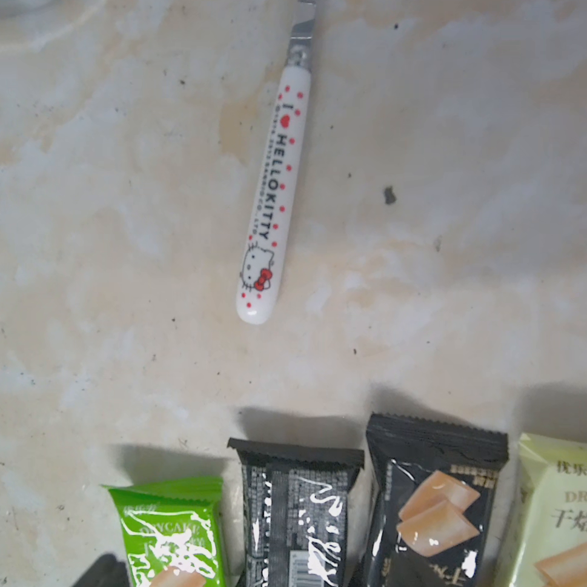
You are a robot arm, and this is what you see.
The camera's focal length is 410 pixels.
Cam-frame gripper up/down to face the Hello Kitty utensil @ [263, 265]:
up
